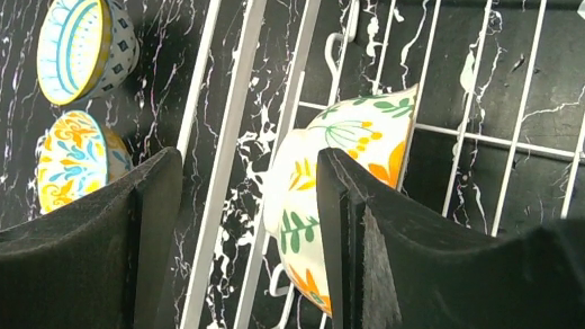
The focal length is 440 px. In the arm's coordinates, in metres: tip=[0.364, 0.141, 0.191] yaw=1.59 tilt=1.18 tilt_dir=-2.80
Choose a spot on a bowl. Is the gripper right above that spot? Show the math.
Bowl: pixel (83, 154)
Spot straight below the gripper: (312, 161)
Gap right in the picture: about -0.351 m
Gap up in the picture: about 0.026 m
Picture right, in the arm's axes = (cos(yaw), sin(yaw)) = (cos(1.59), sin(1.59)) = (-0.019, 1.000)
Picture up, in the arm's axes = (-sin(yaw), cos(yaw)) = (-1.000, -0.019)
Move = gap right * picture right + gap up * picture up = -0.351 * (-0.019, 1.000) + 0.026 * (-1.000, -0.019) = (-0.019, -0.351) m
Target = tip + move = (0.364, 0.141) + (-0.019, -0.351) = (0.345, -0.210) m
Length of the move = sqrt((-0.019)^2 + (-0.351)^2) = 0.352 m
Lined up (within 0.02 m)? 0.352 >= 0.02, so no
